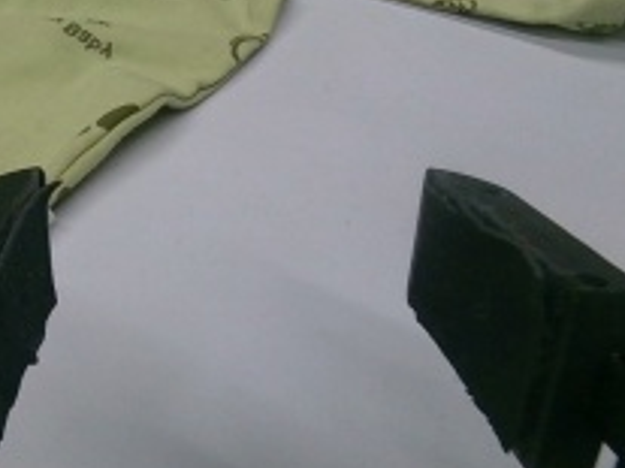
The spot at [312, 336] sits 16 cm from the camera.
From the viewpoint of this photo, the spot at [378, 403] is 15 cm away.
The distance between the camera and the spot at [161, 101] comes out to 21 cm.
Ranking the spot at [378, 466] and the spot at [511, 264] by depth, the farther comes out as the spot at [378, 466].
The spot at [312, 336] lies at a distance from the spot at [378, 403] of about 2 cm.
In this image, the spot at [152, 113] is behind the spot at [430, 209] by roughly 10 cm.
